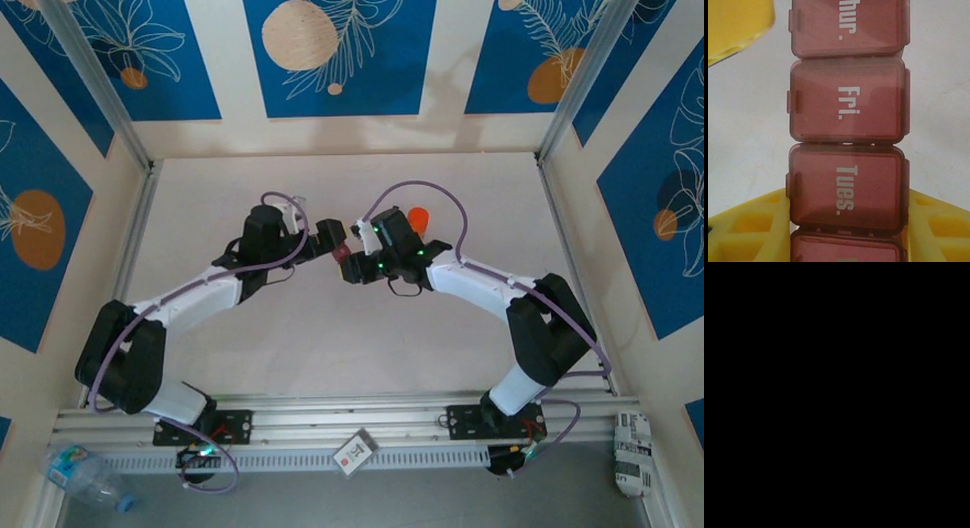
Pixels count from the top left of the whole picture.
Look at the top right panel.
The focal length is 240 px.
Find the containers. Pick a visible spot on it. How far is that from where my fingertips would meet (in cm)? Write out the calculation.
Where the fingertips would meet: pixel (850, 201), depth ~ 9.4 cm
Containers: pixel (847, 122), depth ~ 7.6 cm
Forward = object depth - fingertip depth = 7.6 - 9.4 = -1.8 cm
Right of the fingertips ~ -0.1 cm
Down from the fingertips ~ -3.2 cm
Distance = sqrt(forward**2 + right**2 + down**2) = sqrt((-1.8)**2 + (-0.1)**2 + (-3.2)**2) = 3.7 cm
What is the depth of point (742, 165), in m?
0.27
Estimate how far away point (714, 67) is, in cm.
32.4
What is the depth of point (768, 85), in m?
0.27
